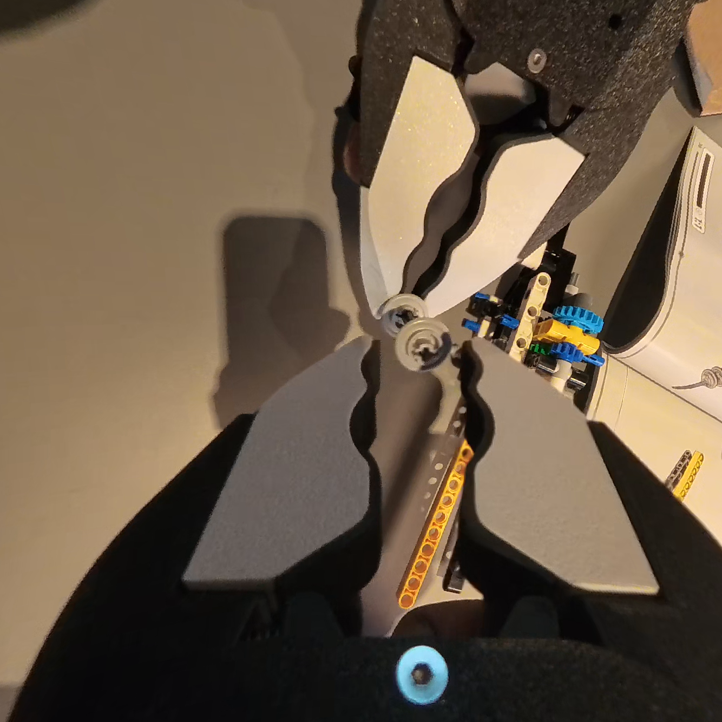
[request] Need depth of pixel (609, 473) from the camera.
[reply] Around 0.075 meters.
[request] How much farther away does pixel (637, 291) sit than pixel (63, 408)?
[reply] Around 0.036 meters.
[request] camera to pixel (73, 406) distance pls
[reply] Around 0.208 meters.
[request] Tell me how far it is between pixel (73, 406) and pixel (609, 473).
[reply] Around 0.214 meters.
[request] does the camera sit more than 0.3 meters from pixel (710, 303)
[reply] No.
